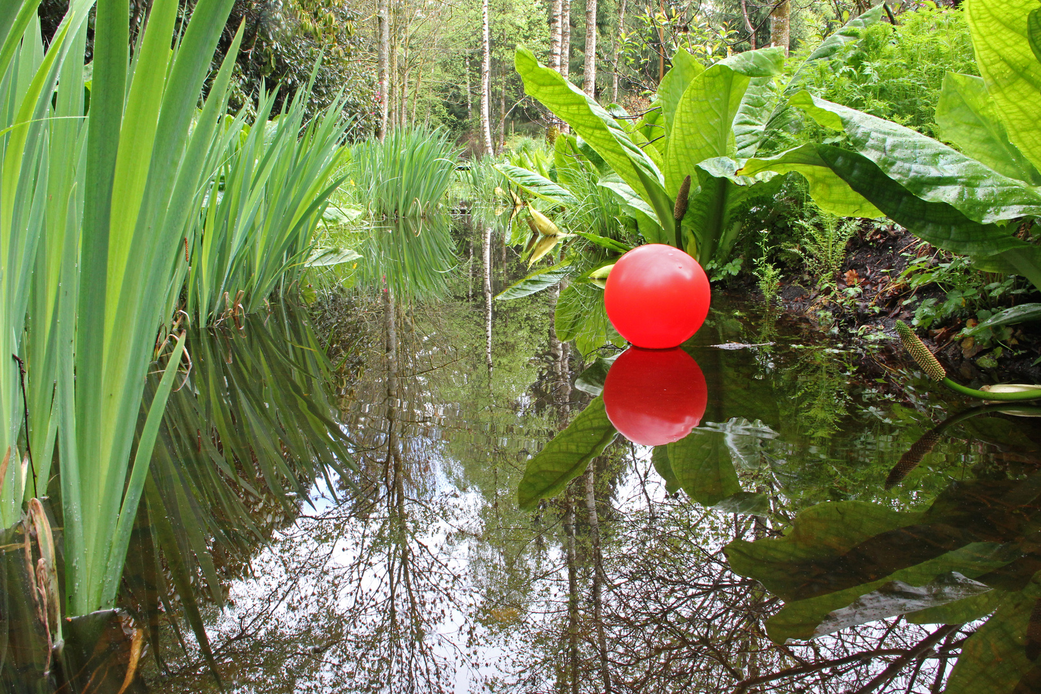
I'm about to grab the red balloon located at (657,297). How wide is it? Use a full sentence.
The estimated width of the red balloon located at (657,297) is 0.8 feet.

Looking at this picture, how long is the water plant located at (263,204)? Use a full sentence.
The object referred to as the water plant located at (263,204) is roughly 2.4 feet long.

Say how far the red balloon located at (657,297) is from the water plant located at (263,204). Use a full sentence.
A string stretched from the red balloon located at (657,297) to the water plant located at (263,204) would measure 3.5 feet.

